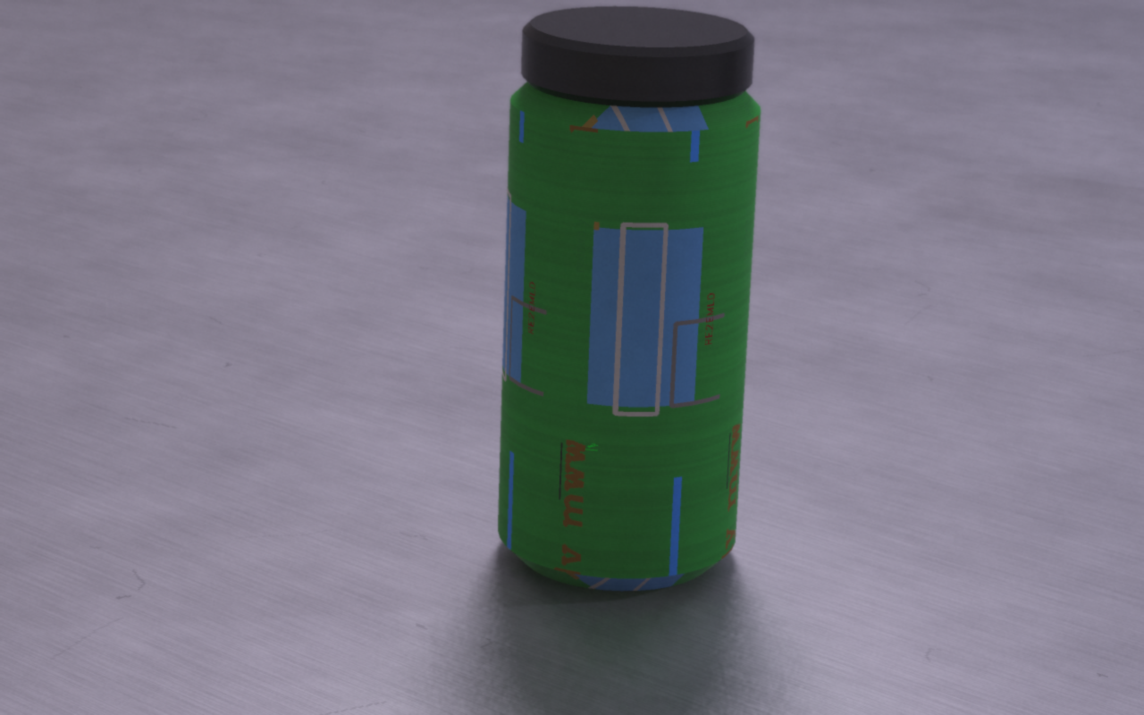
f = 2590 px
> distance camera the point at 559,514
67 cm
> Where along the depth axis is the jar near 626,294, counting from the camera?
64 cm
> Is the point at 91,534 at a shallower depth than the point at 786,282?
yes
